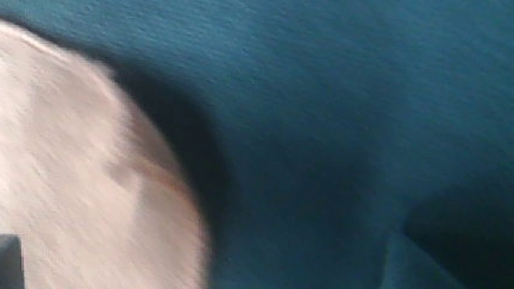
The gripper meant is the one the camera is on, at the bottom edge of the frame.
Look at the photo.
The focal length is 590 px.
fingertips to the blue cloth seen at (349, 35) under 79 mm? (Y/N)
Y
